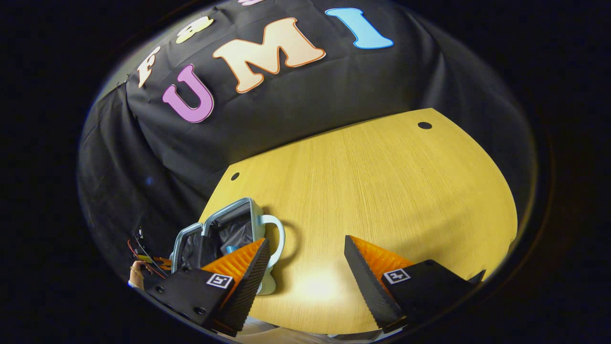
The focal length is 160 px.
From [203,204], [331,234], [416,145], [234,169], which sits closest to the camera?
[331,234]

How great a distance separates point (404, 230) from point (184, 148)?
1002 mm

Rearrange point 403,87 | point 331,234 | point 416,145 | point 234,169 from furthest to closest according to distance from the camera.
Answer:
point 234,169, point 403,87, point 416,145, point 331,234

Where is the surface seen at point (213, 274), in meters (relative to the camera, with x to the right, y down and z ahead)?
(-0.059, 0.070, 0.067)

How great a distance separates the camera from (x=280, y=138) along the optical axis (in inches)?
25.71

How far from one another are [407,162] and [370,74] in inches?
15.81

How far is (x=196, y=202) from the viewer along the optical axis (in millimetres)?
858

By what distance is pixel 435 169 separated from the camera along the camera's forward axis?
30.5 cm

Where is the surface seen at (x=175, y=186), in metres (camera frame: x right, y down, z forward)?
(-0.858, 0.062, 0.755)

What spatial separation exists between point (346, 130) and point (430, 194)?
17.37 inches

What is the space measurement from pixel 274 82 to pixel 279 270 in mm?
667

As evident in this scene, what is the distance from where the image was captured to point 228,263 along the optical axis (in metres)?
0.090

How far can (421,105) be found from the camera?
1.615 ft

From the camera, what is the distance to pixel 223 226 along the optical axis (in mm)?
435

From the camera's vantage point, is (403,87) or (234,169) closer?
(403,87)

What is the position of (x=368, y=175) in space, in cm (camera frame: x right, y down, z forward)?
(17.2, -0.8, 39.6)

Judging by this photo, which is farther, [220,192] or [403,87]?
[220,192]

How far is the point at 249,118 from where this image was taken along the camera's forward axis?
57.1 cm

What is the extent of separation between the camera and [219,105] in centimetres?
51.2

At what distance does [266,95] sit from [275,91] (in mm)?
38

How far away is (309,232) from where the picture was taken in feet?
1.122

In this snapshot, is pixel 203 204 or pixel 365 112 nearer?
pixel 365 112

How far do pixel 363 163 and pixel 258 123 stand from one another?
452 mm
